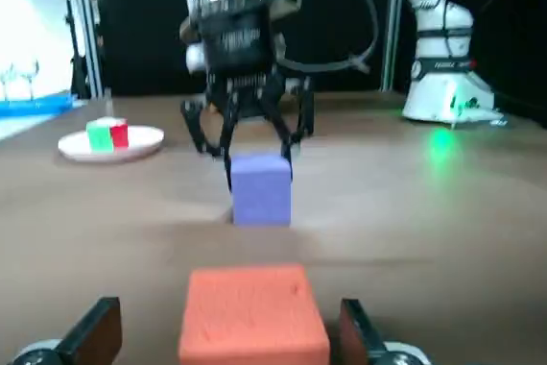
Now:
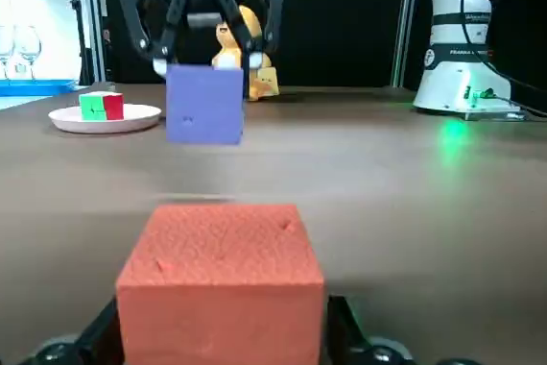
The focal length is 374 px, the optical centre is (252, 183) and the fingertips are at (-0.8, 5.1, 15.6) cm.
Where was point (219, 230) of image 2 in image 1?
[246, 298]
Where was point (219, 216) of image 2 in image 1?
[243, 284]
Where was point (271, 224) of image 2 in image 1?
[285, 289]
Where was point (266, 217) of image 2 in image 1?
[280, 283]
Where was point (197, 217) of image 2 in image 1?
[226, 286]
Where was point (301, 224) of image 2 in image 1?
[307, 288]
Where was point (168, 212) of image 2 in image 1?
[203, 281]
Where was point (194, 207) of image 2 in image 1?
[222, 275]
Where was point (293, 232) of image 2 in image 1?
[302, 297]
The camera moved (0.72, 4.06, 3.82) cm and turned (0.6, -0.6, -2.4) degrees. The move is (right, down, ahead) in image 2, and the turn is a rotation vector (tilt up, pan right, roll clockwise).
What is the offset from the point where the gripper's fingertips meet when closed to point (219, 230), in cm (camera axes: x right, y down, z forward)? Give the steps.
In image 1: (246, 298)
Lens distortion: small
Without the rotation = (246, 298) rotated by (-0.6, 0.6, 2.4) degrees = (245, 302)
Parallax in y = 302 - 230 = 72 px
Pixels from centre = 302 - 183 = 119 px
Depth = (focal length × move down - pixels from centre × move ahead) / parallax = (374 × 4.06 - 119 × 3.82) / 72 = (1518.44 - 454.58) / 72 = 1063.86 / 72 = 14.8 cm
Right of the camera = (x - centre x) × depth / focal length = (219 - 252) × 14.8 / 374 = -1.3 cm
Down from the camera = (y - centre y) × depth / focal length = (230 - 183) × 14.8 / 374 = 1.9 cm
From the fingertips = (right, down, depth) - fingertips = (-1.3, 1.9, 14.8) - (-0.8, 5.1, 15.6) = (-0.5, -3.2, -0.8) cm
If I closed now, would that point be between the fingertips? no
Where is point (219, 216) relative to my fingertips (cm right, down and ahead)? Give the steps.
In image 1: (243, 284)
Lens distortion: small
Without the rotation = (243, 284) rotated by (-0.6, 0.6, 2.4) degrees = (243, 288)
Parallax in y = 288 - 216 = 72 px
Pixels from centre = 288 - 183 = 105 px
Depth = (focal length × move down - pixels from centre × move ahead) / parallax = (374 × 4.06 - 105 × 3.82) / 72 = (1518.44 - 401.1) / 72 = 1117.34 / 72 = 15.5 cm
Right of the camera = (x - centre x) × depth / focal length = (219 - 252) × 15.5 / 374 = -1.4 cm
Down from the camera = (y - centre y) × depth / focal length = (216 - 183) × 15.5 / 374 = 1.4 cm
From the fingertips = (right, down, depth) - fingertips = (-1.4, 1.4, 15.5) - (-0.8, 5.1, 15.6) = (-0.6, -3.7, -0.1) cm
If I closed now, would that point be between the fingertips? no
